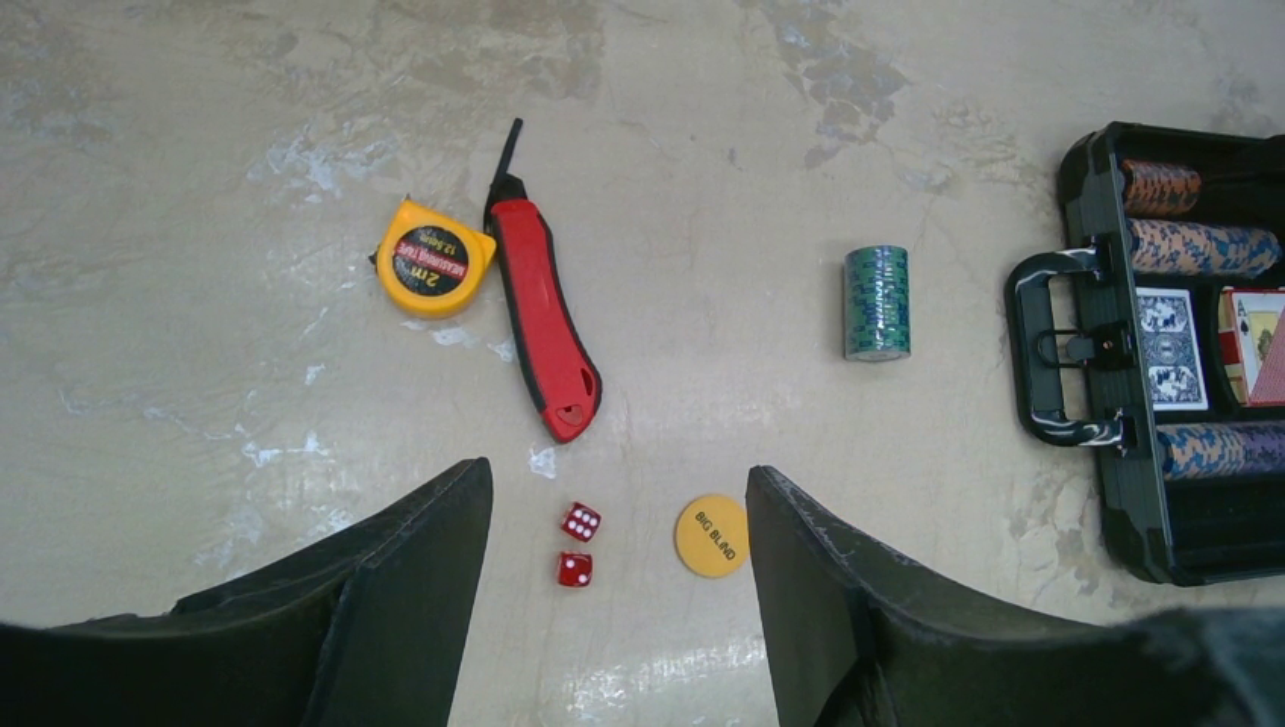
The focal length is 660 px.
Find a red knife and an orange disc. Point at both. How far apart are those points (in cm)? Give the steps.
Red knife: at (543, 341), depth ≈ 36.6 cm
Orange disc: at (712, 536), depth ≈ 39.2 cm
Difference in the image plane ≈ 15.2 cm
Depth difference = 39.2 − 36.6 = 2.6 cm
Straight-line distance = √(difference in the image plane² + depth difference²) = √(15.2² + 2.6²) = 15.4 cm
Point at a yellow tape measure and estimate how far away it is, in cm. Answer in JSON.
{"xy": [432, 270], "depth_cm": 35.6}
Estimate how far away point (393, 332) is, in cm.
36.6
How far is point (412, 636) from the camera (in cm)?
9.7
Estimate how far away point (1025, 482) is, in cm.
45.8
